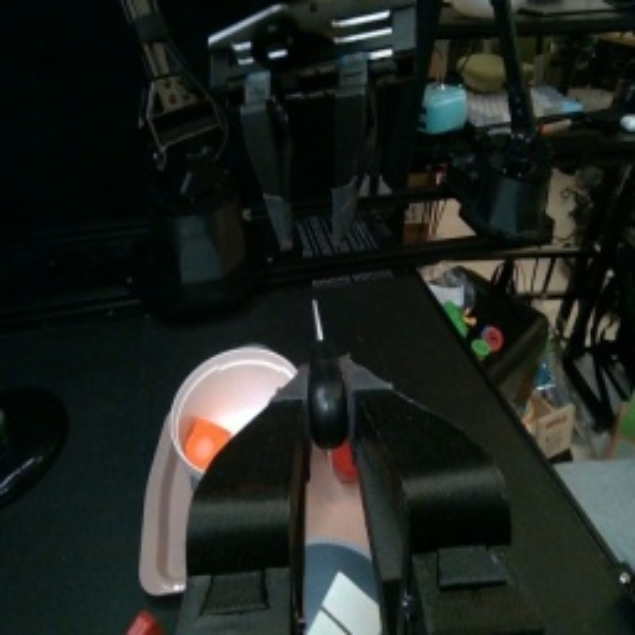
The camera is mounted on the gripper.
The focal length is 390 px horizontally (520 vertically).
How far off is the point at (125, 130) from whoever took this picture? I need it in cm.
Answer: about 56.5 centimeters
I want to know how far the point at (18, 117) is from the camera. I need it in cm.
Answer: about 53.0 centimeters
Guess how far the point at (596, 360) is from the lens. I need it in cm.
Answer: about 138.9 centimeters
